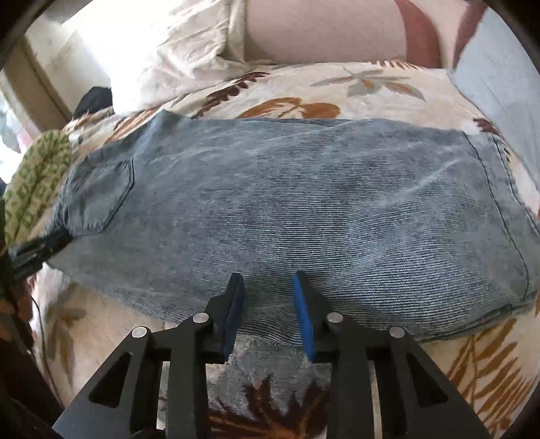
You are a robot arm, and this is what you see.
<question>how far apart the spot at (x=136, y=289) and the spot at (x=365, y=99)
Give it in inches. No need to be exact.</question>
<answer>The vector from the spot at (x=136, y=289) to the spot at (x=365, y=99) has a length of 12in.</answer>
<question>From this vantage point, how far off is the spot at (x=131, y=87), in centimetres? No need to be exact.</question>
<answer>The z-distance from the camera to the spot at (x=131, y=87) is 32cm.</answer>
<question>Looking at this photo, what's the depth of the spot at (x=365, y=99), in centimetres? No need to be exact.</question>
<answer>From the lens, the spot at (x=365, y=99) is about 20cm away.</answer>
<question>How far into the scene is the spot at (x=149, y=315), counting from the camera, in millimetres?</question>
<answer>In this image, the depth of the spot at (x=149, y=315) is roughly 118mm.</answer>
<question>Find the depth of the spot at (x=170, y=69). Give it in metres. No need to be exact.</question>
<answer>In camera coordinates, the spot at (x=170, y=69) has a depth of 0.29m.</answer>
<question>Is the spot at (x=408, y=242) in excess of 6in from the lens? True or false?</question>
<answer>False.</answer>
